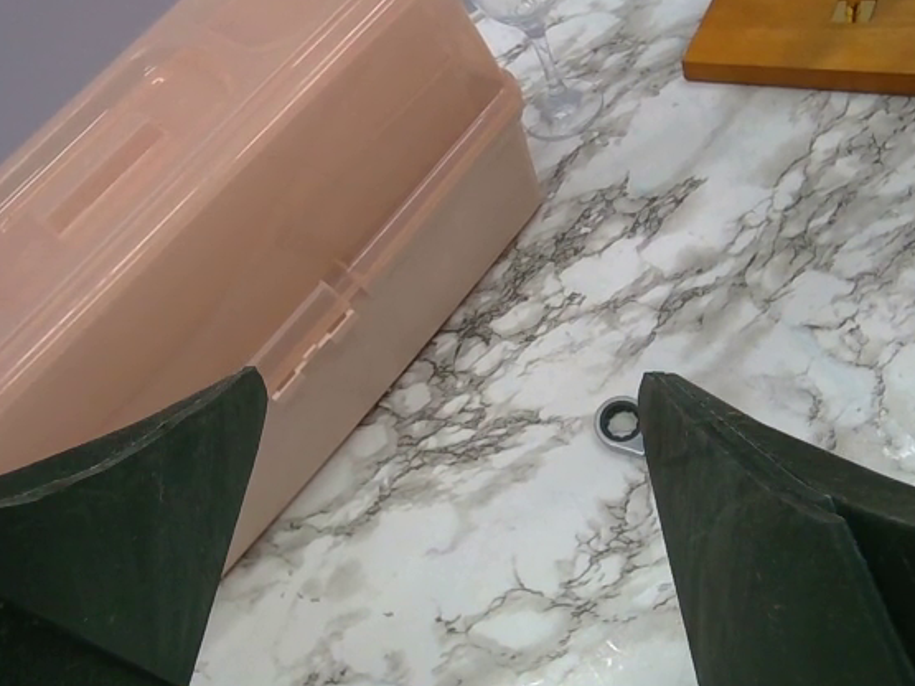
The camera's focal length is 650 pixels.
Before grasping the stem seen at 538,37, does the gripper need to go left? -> No
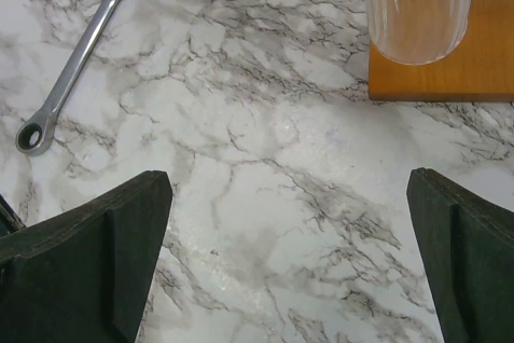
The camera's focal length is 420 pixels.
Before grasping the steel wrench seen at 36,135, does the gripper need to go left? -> Yes
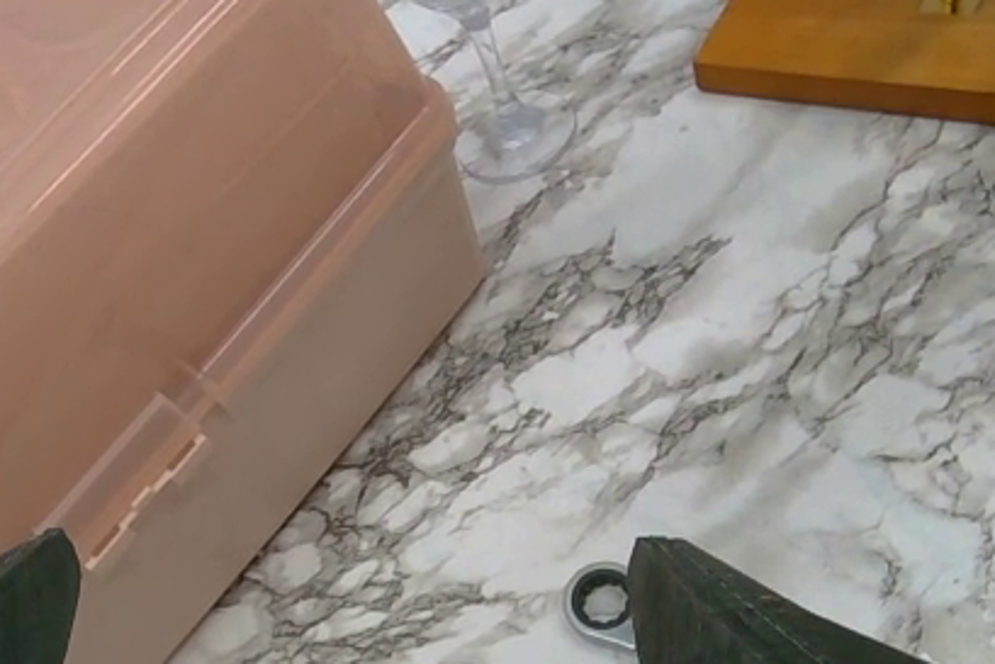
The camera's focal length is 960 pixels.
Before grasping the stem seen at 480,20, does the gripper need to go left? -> No
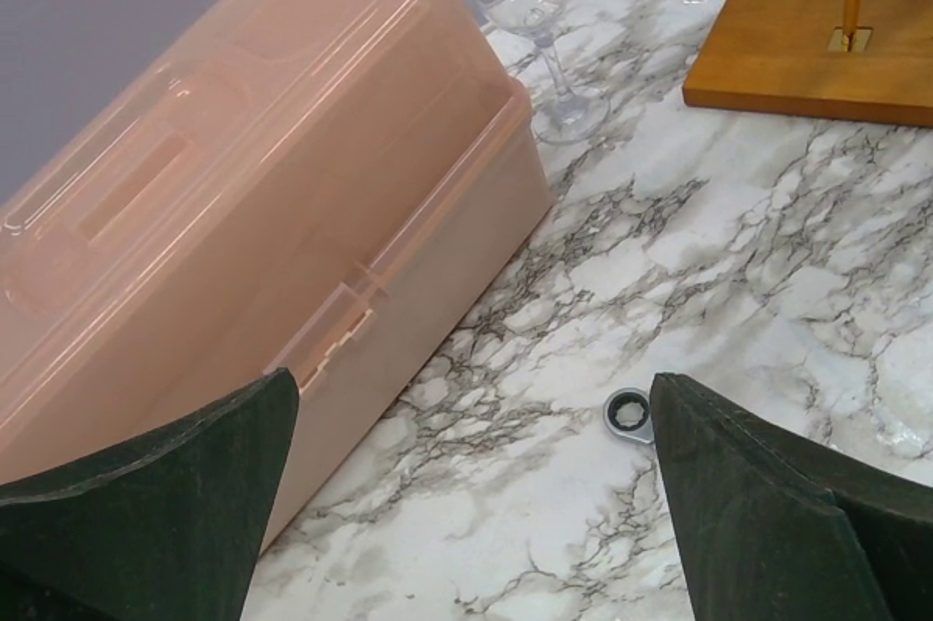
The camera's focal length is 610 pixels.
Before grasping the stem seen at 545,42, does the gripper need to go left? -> No
